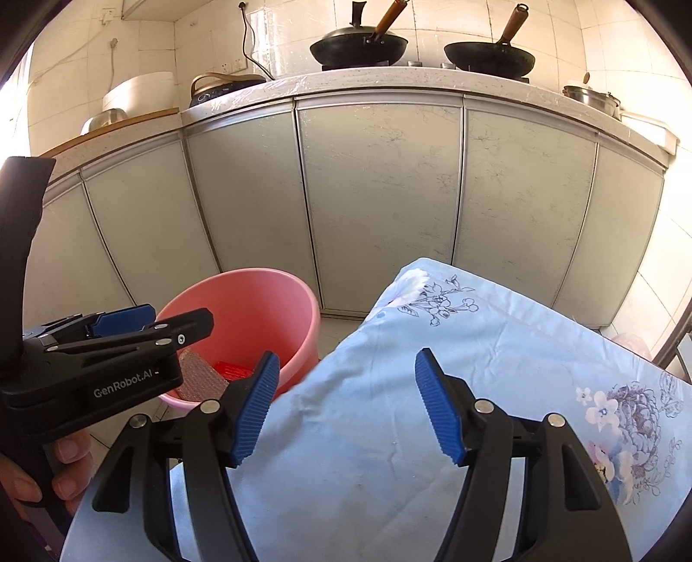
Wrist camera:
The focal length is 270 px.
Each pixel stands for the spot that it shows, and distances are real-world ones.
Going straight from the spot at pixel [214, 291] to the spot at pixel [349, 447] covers 28.8 centimetres.
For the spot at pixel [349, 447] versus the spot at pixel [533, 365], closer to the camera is the spot at pixel [349, 447].
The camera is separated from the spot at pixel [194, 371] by 30.3 centimetres.
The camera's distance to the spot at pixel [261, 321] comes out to 39.2 centimetres.
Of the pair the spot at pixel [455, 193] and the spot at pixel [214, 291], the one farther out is the spot at pixel [455, 193].
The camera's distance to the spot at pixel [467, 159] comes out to 52.4 centimetres.
